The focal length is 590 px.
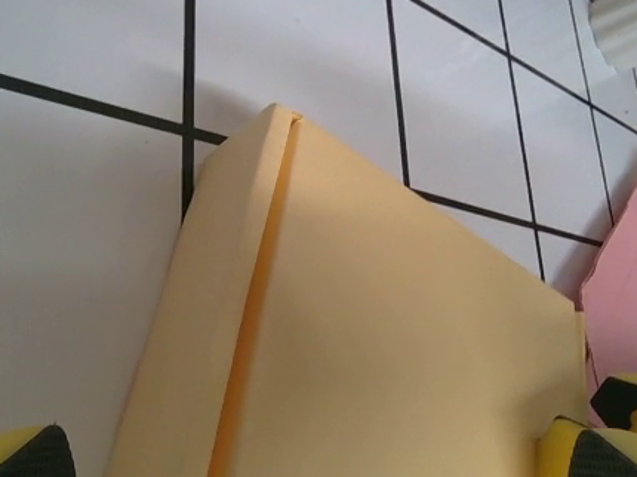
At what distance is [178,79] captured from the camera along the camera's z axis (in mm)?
178

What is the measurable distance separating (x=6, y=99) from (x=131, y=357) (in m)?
0.071

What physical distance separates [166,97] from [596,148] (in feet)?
1.008

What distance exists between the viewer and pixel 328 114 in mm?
219

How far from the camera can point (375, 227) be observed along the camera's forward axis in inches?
6.19

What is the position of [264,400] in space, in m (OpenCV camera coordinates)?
(-0.011, 0.033, 0.119)

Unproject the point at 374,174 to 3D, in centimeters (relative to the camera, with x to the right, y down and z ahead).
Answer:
(1.5, -1.8, 16.3)

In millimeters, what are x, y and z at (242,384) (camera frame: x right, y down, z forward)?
(-15, 30, 119)

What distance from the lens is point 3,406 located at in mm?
127

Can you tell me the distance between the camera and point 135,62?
170mm

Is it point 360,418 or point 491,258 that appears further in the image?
point 491,258

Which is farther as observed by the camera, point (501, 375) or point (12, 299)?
point (501, 375)

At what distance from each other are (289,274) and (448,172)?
0.490 feet

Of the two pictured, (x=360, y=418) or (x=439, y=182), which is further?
(x=439, y=182)

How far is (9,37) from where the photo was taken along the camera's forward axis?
0.147m

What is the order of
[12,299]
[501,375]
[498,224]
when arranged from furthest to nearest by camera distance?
[498,224] → [501,375] → [12,299]

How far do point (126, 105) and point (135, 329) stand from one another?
0.206 feet

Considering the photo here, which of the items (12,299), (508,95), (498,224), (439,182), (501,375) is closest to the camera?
(12,299)

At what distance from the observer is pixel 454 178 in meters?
0.265

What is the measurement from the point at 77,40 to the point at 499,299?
0.147m

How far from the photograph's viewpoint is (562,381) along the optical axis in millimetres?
199

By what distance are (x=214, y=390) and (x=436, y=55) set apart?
8.48 inches

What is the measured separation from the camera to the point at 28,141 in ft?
0.473
